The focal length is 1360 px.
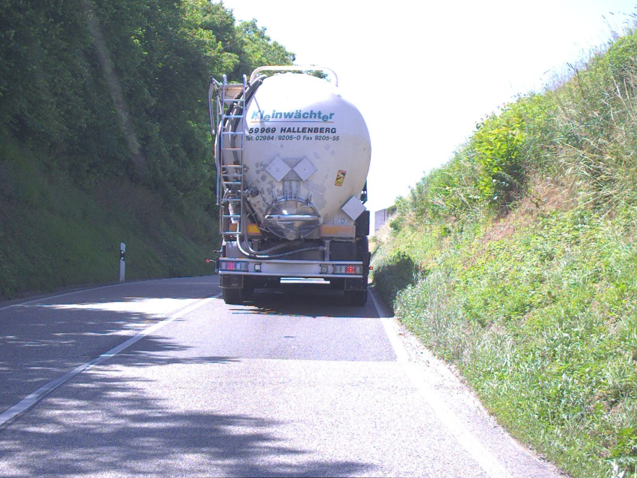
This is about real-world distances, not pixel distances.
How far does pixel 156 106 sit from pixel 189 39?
3.16m

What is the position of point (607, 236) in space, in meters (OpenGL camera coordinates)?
(2.67, 0.03, -12.65)

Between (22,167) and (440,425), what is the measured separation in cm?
2481

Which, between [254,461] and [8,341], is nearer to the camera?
[254,461]

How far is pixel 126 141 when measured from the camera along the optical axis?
153 ft

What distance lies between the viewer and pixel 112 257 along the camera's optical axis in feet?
125

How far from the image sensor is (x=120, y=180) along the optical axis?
49740 millimetres

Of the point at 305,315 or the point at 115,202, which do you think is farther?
the point at 115,202

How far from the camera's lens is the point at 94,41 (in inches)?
1561

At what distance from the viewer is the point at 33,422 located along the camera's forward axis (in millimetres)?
9533

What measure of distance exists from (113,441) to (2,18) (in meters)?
24.5

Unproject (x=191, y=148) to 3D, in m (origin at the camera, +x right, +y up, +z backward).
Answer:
(-5.48, 3.86, -58.81)

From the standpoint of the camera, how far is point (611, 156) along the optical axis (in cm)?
1372

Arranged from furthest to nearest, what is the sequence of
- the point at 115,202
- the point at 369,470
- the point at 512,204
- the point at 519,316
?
1. the point at 115,202
2. the point at 512,204
3. the point at 519,316
4. the point at 369,470

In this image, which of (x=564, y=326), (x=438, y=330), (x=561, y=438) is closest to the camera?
(x=561, y=438)

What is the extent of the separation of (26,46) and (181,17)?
20833 millimetres

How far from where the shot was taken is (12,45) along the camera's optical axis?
31.3 meters

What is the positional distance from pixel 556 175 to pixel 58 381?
24.1 feet

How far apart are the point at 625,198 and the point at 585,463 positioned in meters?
5.80

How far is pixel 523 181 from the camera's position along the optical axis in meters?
19.4

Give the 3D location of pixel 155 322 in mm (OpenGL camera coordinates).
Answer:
(-2268, -1147, -18918)

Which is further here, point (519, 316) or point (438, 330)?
point (438, 330)

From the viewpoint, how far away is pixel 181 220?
57.8 meters
